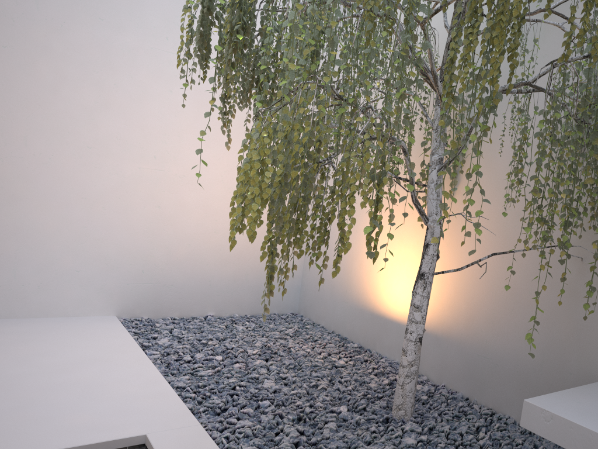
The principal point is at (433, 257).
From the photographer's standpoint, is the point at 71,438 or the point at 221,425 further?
the point at 221,425

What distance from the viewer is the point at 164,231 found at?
12.6ft

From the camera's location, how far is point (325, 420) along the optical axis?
241 cm

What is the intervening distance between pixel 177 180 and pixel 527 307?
2927 millimetres

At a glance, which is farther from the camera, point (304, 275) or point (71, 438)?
point (304, 275)

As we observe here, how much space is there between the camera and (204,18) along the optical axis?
2.07 m

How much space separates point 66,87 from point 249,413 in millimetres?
2672

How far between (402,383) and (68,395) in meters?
1.55

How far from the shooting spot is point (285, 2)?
2559 millimetres

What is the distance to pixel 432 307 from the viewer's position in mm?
3276

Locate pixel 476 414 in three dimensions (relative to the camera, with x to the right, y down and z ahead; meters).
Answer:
(0.24, 0.88, 2.75)

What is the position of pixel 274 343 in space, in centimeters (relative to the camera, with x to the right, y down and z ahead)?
(-120, 64, 365)

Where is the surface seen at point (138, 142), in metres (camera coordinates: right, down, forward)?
(-2.23, -0.85, 3.64)

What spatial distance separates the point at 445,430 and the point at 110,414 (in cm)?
151

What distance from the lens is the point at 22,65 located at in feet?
10.3

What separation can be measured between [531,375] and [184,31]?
357 cm

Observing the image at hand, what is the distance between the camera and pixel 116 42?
3458mm

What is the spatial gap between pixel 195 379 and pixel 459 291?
1.59 m

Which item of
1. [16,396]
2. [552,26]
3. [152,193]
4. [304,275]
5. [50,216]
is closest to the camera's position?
[16,396]

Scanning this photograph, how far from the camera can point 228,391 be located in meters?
2.61

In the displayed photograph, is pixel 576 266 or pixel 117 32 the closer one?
pixel 576 266

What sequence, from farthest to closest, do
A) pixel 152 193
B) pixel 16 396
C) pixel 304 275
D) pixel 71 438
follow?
pixel 304 275 > pixel 152 193 > pixel 16 396 > pixel 71 438

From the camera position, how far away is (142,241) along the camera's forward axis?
3744mm
